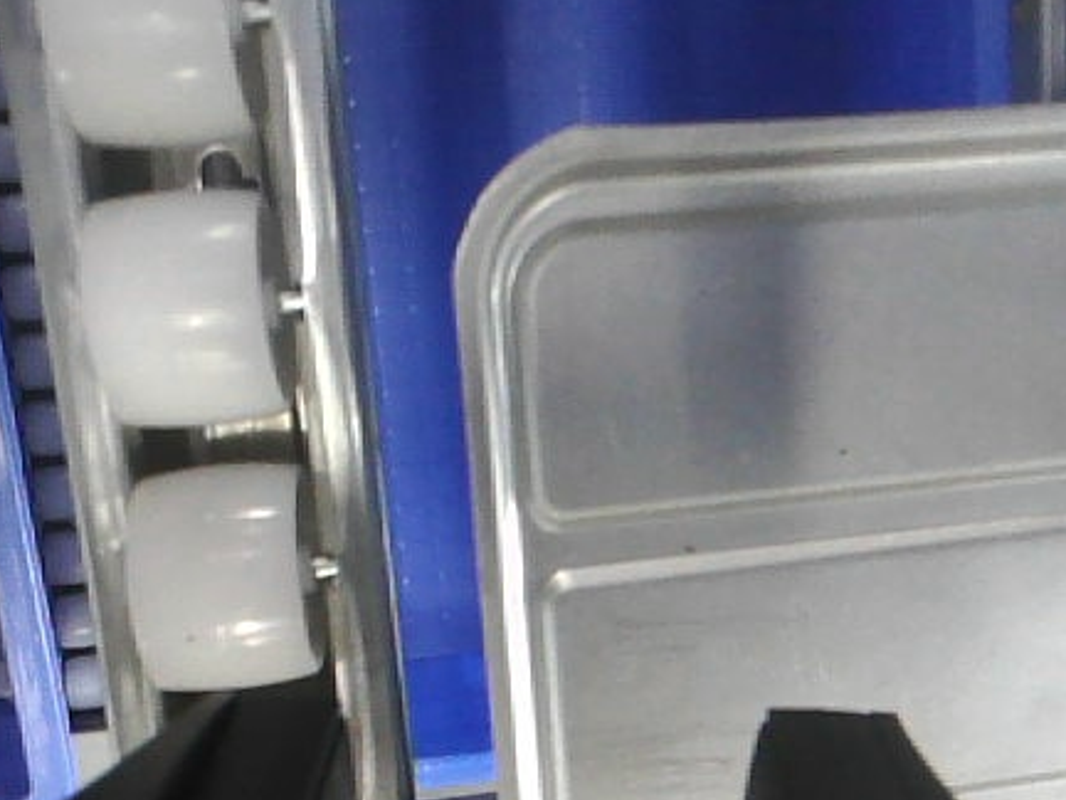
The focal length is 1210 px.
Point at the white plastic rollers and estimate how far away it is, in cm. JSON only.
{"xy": [215, 569], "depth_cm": 16.3}
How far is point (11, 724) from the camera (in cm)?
60.3
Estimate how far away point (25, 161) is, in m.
0.163
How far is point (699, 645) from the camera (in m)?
0.167
